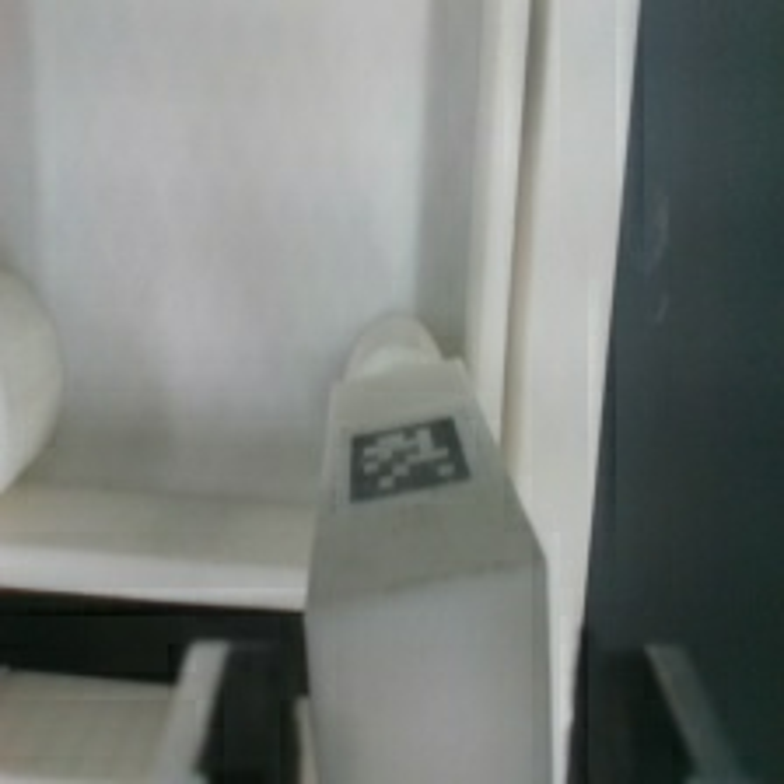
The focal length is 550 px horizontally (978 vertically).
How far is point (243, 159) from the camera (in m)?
0.153
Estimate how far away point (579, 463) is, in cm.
13.9
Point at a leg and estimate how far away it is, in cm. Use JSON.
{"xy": [414, 491], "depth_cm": 8.1}
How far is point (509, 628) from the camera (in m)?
0.064
